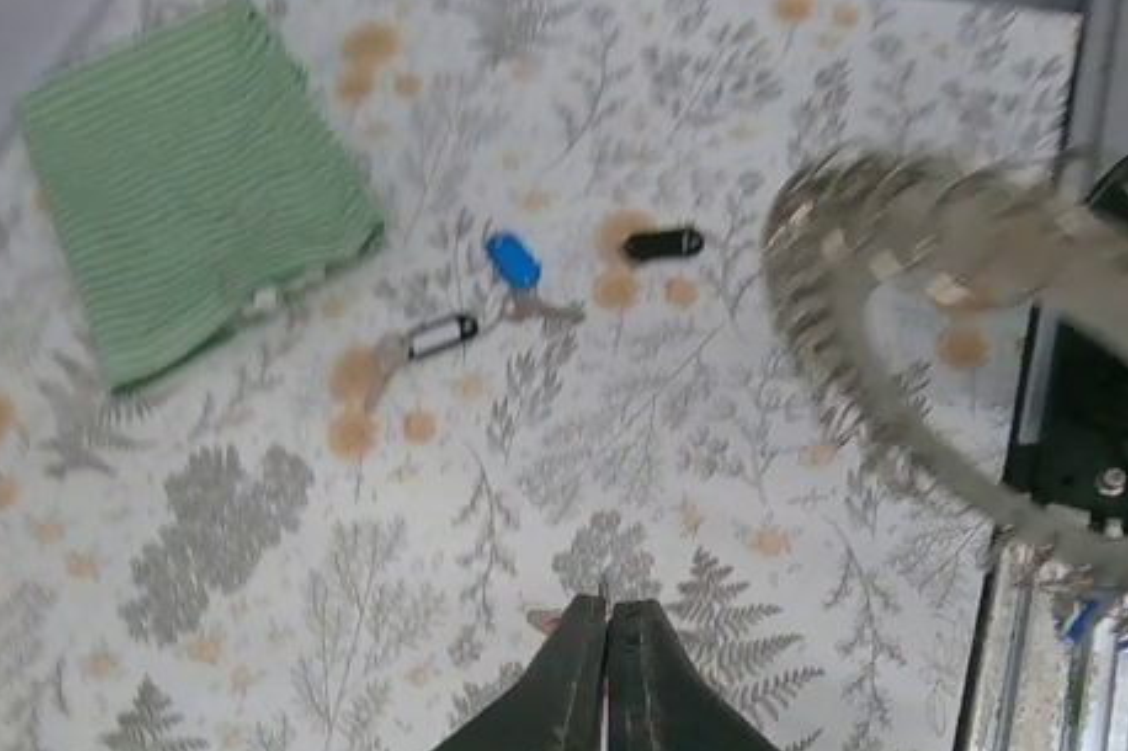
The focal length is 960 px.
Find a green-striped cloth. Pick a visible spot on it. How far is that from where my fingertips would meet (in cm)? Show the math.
Where the fingertips would meet: pixel (603, 618), depth ≈ 14.9 cm
Green-striped cloth: pixel (203, 188), depth ≈ 62.6 cm
Forward = object depth − fingertip depth = 62.6 − 14.9 = 47.7 cm
Right of the fingertips ≈ -27.6 cm
Down from the fingertips ≈ -22.3 cm
Distance = √(forward² + right² + down²) = √(47.7² + (-27.6)² + (-22.3)²) = 59.5 cm
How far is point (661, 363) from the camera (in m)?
0.549
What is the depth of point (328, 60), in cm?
68.0
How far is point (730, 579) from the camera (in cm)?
49.2
